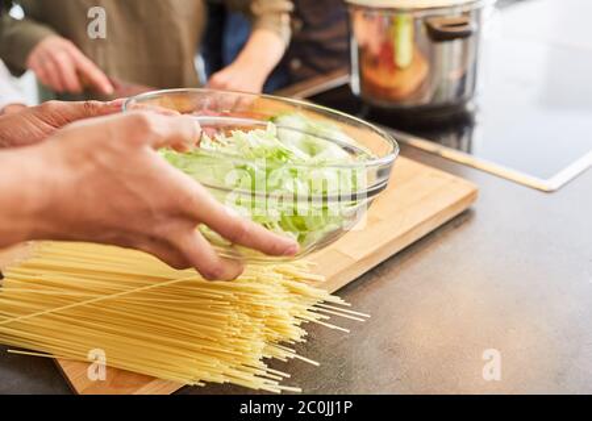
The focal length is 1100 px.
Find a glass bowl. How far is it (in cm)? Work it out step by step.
Pixel: (276, 176)
Endpoints: (124, 108), (376, 195)
Apparent span = √((376 − 124)² + (195 − 108)²) = 267 px
Actual span ≈ 22.5 cm
Distance = focal length × actual span / apparent span = 1100 × 22.5 / 267 = 92.7 cm
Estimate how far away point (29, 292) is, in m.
0.986
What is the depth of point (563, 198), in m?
1.170
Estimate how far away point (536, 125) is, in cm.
133.5
